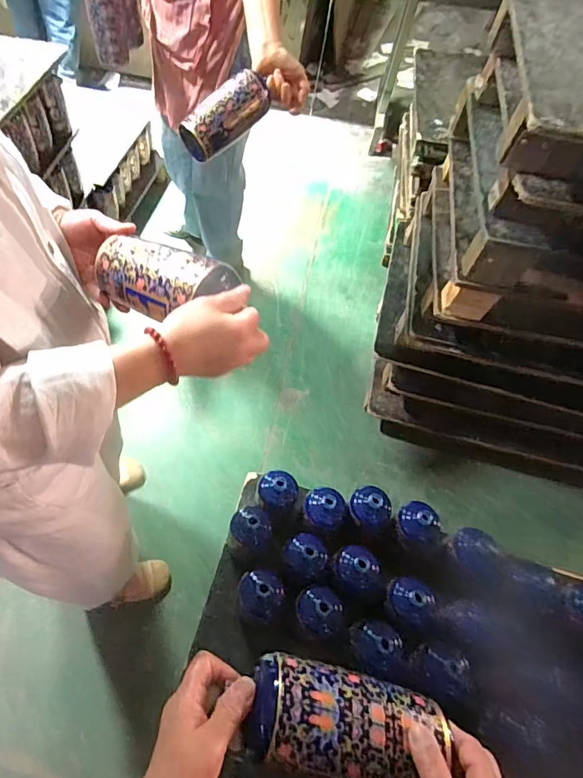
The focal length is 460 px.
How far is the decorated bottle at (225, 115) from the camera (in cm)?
82.3
